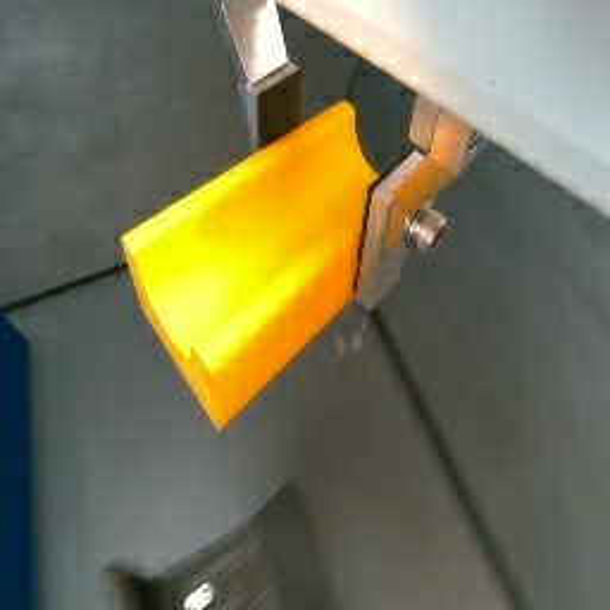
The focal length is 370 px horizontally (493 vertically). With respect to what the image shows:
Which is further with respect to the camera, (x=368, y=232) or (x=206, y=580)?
(x=206, y=580)

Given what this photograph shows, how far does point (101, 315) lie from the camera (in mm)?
333

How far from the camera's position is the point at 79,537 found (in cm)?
25.8

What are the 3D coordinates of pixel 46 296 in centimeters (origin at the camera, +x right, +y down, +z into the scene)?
(-22.9, -0.8, 33.7)

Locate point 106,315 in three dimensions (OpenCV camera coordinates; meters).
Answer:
(-0.172, 0.005, 0.333)

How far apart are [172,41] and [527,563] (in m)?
0.412

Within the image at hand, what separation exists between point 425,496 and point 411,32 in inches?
10.46

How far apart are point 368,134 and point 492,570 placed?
0.295 m

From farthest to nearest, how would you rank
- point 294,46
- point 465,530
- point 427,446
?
point 294,46
point 427,446
point 465,530

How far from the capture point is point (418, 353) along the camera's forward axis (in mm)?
308

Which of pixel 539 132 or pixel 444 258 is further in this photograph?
pixel 444 258

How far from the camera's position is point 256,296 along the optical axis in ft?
0.357

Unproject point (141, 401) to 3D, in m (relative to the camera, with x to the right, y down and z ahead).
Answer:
(-0.126, 0.057, 0.301)

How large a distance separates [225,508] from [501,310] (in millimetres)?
230

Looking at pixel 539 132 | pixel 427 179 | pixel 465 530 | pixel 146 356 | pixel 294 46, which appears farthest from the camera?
pixel 294 46

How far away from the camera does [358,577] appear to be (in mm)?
255

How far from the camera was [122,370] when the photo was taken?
1.022 feet

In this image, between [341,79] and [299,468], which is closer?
[299,468]

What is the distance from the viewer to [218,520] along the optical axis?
266mm

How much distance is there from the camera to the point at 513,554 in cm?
25.0

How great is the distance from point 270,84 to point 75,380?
269 mm

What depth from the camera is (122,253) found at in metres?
0.347

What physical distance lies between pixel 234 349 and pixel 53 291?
31.5 centimetres
